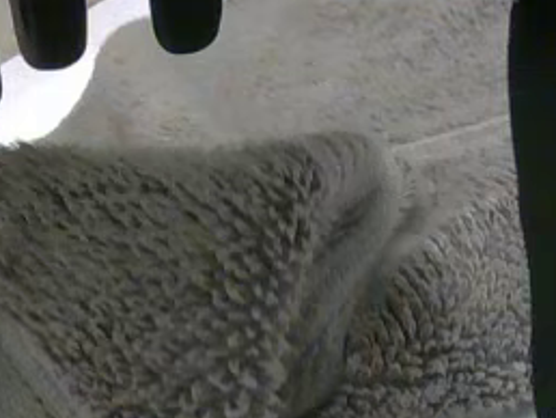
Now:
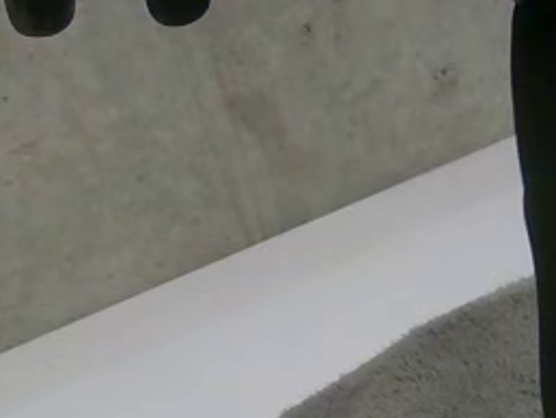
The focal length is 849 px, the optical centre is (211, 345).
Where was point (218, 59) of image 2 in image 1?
out of view
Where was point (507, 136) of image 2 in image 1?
out of view
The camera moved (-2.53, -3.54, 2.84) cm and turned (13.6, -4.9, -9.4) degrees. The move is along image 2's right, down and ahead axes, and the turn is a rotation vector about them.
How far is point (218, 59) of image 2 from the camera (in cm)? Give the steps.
Match in image 1: out of view, so can't triangulate
Depth ≈ 68.5 cm
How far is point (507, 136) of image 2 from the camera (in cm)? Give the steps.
Match in image 1: out of view, so can't triangulate
Depth ≈ 78.0 cm
